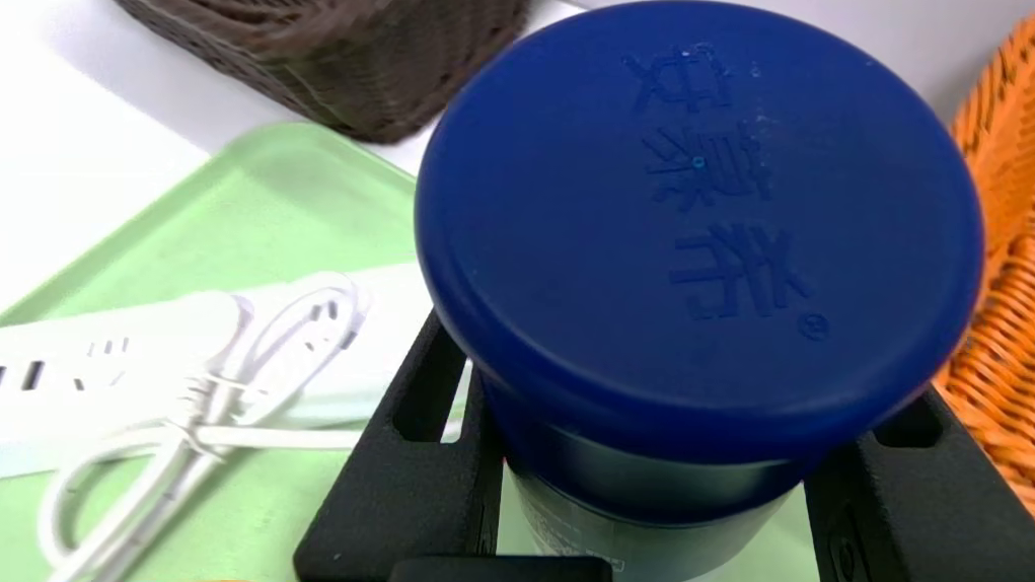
**Would the blue cap near column 701, row 226 make it through a 9 centimetres-wide passage?
Options: Yes | No**
Yes

**Find the distance between the blue cap near column 701, row 226 and the camera.
Options: 15.3 centimetres | 6.1 centimetres | 3.8 centimetres | 9.6 centimetres**
6.1 centimetres

